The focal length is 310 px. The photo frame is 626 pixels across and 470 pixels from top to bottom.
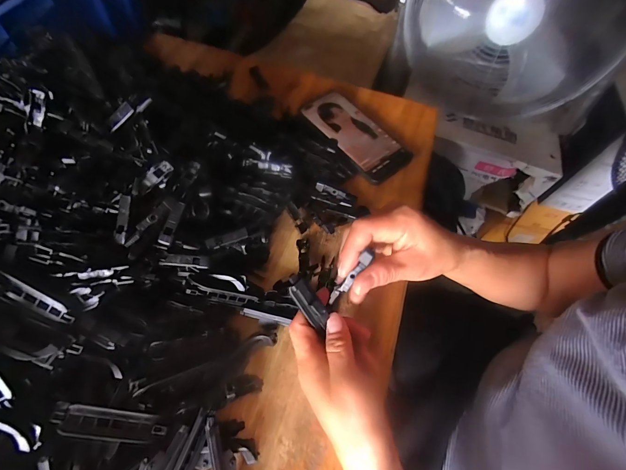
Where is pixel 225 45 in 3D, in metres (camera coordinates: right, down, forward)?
(-0.312, -0.680, 1.112)

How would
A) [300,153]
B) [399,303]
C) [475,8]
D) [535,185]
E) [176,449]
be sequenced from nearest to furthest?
1. [176,449]
2. [399,303]
3. [300,153]
4. [475,8]
5. [535,185]

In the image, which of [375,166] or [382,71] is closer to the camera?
[375,166]

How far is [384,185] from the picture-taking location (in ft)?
1.29

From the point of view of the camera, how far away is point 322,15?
43.04 inches

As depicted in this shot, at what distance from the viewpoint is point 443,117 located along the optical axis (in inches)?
31.14

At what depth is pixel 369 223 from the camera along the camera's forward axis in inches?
9.17

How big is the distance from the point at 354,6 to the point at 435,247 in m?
1.13

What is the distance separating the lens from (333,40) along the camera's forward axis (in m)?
0.98

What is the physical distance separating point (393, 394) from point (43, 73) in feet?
1.62

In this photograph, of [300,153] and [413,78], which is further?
[413,78]

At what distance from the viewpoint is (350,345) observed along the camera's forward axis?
23.3 cm

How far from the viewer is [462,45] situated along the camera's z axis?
69.1cm

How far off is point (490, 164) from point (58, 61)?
2.768 ft

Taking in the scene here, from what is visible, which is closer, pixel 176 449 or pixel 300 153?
pixel 176 449

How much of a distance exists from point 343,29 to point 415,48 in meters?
0.51

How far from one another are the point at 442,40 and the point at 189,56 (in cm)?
54.8

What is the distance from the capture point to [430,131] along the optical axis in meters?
0.44

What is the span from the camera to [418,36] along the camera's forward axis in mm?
709

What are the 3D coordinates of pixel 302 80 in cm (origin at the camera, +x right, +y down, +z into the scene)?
(-1.6, -24.1, 48.1)

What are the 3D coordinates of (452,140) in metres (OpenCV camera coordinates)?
(0.343, -0.231, 0.754)

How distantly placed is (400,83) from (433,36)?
16.0 centimetres

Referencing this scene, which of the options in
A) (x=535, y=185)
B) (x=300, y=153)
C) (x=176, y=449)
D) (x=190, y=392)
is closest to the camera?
(x=176, y=449)
